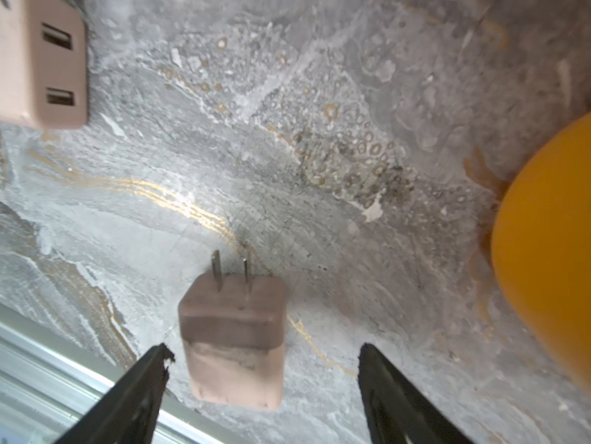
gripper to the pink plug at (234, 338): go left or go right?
Hmm, left.
